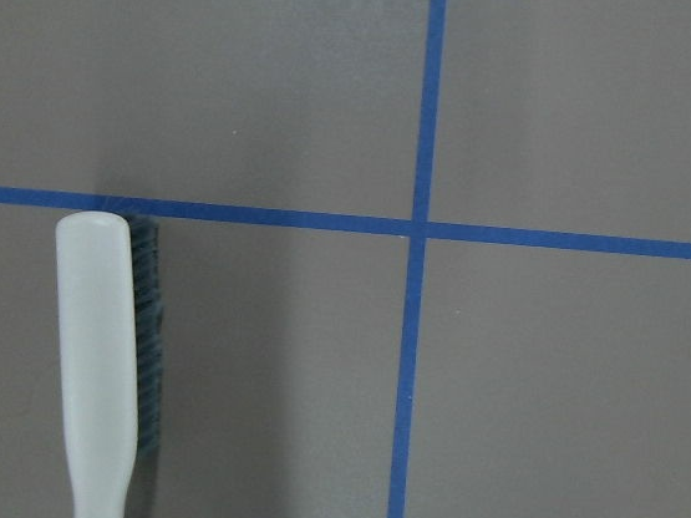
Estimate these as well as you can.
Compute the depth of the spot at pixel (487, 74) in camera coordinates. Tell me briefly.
I'd estimate 0.35 m.

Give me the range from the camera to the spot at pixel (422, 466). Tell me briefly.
That's 0.35 m.

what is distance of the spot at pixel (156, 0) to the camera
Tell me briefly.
0.35 m.

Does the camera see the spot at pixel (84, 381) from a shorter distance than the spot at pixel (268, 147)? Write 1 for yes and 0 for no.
1

